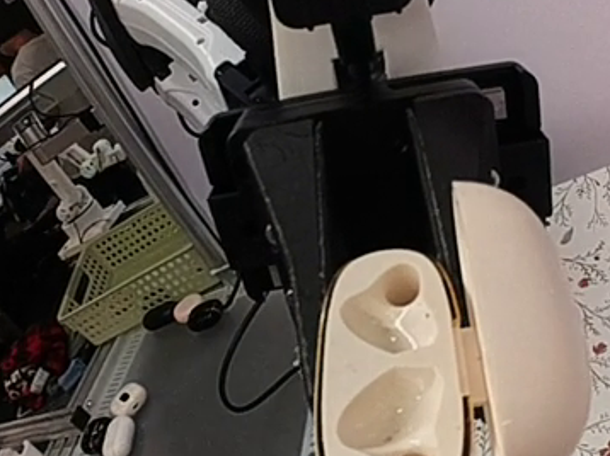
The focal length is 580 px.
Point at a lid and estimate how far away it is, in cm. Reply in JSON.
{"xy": [523, 315], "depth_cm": 7.3}
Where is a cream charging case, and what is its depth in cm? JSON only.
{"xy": [406, 375], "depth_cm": 8.3}
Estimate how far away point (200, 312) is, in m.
0.757
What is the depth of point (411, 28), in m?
0.167
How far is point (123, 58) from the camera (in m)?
0.443
